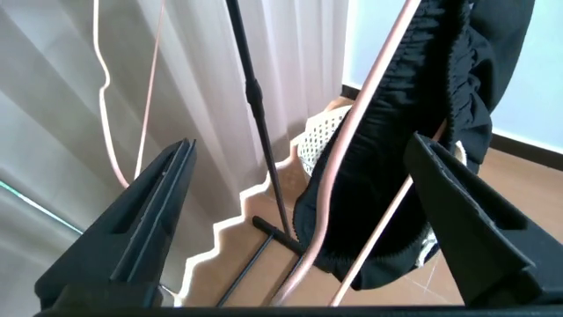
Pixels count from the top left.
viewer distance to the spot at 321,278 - 1.140 m
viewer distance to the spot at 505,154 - 1.404 m
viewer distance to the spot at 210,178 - 1.102 m
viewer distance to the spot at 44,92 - 0.555 m
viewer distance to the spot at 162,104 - 0.799 m
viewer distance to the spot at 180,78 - 0.808 m
